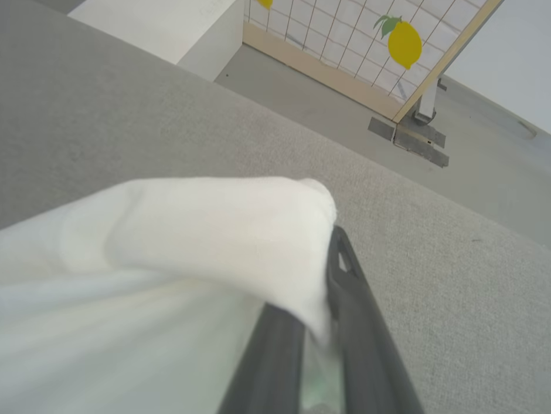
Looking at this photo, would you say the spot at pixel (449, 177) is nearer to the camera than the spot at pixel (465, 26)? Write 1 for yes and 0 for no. 0
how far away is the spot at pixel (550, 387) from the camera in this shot about 0.224m
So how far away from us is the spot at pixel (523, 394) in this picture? about 0.217m
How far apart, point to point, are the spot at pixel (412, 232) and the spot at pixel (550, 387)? about 0.186m
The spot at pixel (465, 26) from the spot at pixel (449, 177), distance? about 0.364m
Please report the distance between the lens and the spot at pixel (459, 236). about 0.266m
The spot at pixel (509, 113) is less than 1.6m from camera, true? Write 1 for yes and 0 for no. 1
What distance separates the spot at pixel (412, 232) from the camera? about 0.256m
